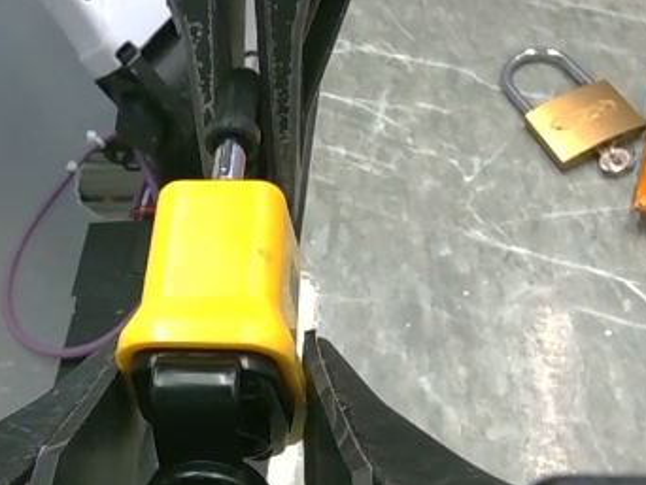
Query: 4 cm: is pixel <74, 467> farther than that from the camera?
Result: yes
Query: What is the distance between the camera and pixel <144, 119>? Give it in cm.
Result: around 46.9 cm
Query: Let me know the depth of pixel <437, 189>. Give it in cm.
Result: around 55.4 cm
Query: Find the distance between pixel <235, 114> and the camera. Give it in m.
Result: around 0.150 m
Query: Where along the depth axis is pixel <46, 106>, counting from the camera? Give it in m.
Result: around 0.651 m
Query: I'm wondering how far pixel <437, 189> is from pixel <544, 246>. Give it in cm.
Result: around 8.6 cm
